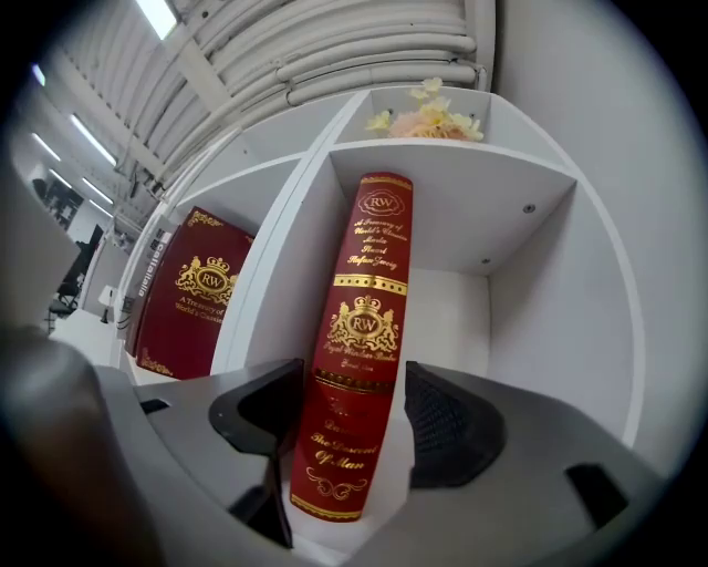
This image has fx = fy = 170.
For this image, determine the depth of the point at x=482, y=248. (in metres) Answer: 0.218 m
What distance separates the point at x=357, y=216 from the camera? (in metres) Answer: 0.129 m
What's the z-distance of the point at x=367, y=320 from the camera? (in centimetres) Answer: 9.2 cm
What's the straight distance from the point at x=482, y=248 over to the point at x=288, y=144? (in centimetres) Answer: 57.1 cm
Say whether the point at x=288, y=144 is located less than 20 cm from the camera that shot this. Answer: No
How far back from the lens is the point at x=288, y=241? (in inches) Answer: 4.3 in
